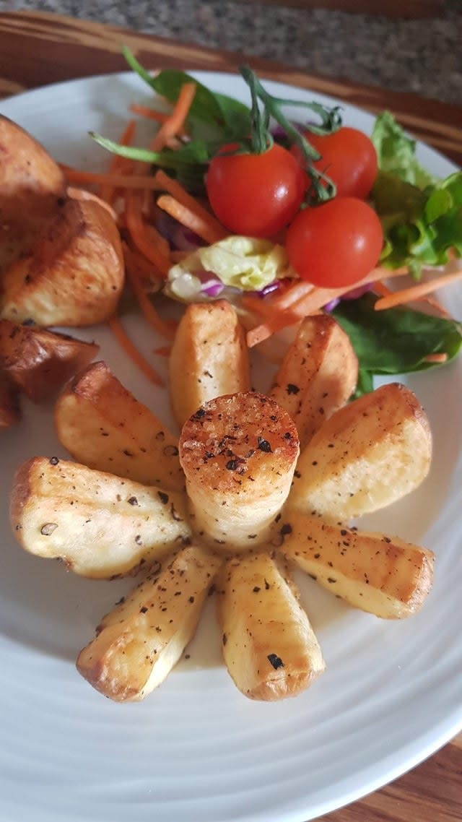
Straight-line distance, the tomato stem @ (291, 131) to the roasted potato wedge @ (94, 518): one hundred thirty millimetres.
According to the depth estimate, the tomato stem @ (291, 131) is three hundred fifteen millimetres from the camera.
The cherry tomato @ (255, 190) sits three hundred fifteen millimetres from the camera.
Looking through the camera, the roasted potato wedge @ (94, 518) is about two hundred fifty-seven millimetres away.
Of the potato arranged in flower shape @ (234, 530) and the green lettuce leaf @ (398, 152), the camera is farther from the green lettuce leaf.
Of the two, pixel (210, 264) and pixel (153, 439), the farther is pixel (210, 264).
